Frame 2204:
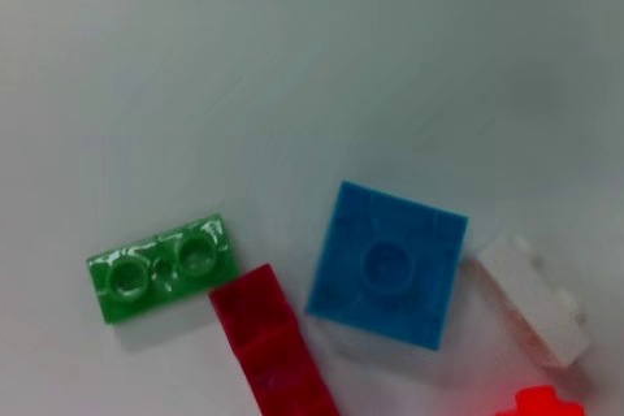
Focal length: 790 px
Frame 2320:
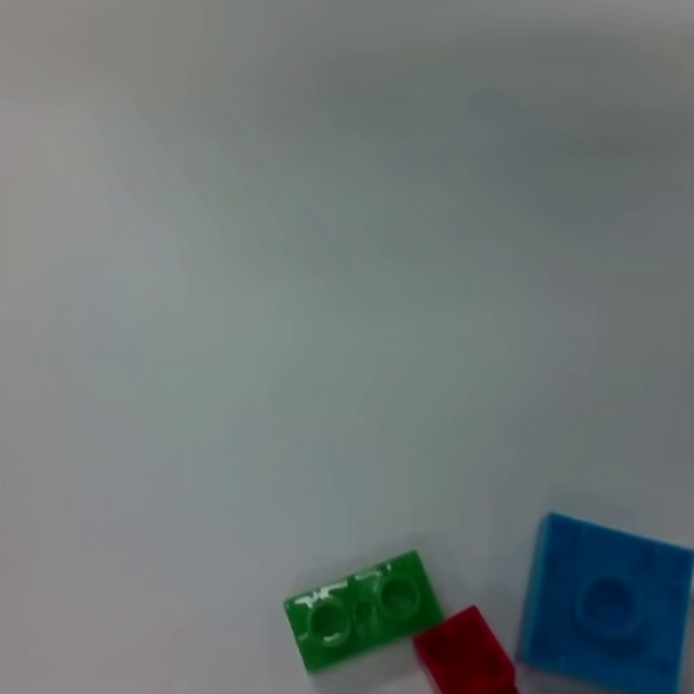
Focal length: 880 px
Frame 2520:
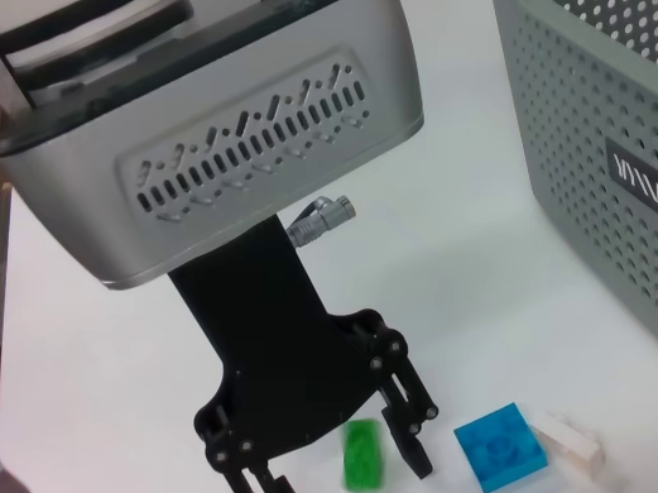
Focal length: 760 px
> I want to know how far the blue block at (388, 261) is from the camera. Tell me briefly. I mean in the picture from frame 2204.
Close to 18.4 cm.
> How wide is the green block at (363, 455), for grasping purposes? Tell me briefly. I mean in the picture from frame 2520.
That'd be about 1.9 cm.
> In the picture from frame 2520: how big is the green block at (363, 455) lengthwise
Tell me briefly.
I'd guess 3.4 cm.
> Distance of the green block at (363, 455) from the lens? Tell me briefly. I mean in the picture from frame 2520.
35.1 cm or so.
